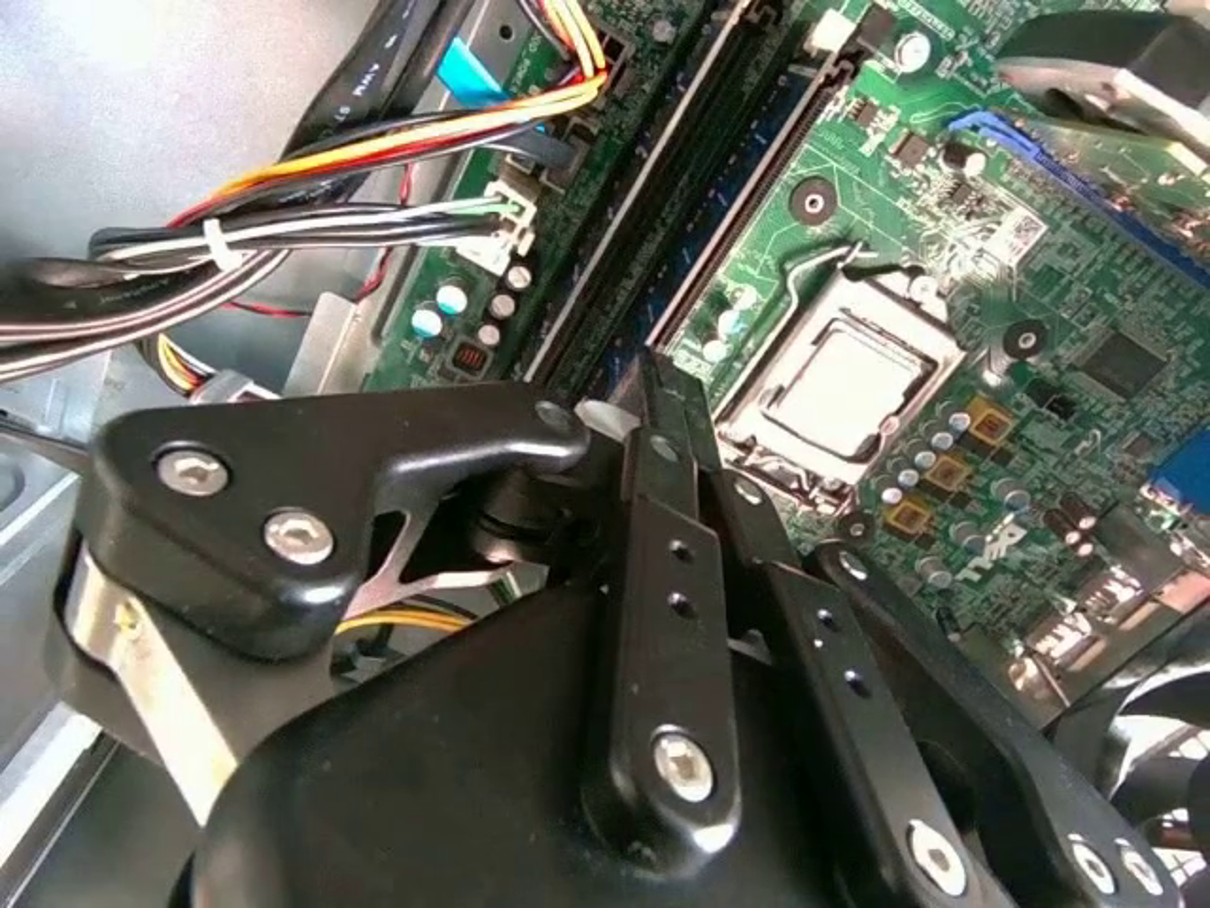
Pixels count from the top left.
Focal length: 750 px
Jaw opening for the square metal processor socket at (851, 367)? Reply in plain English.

Somewhere near 59 millimeters.

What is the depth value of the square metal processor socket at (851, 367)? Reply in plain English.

Close to 206 millimeters.

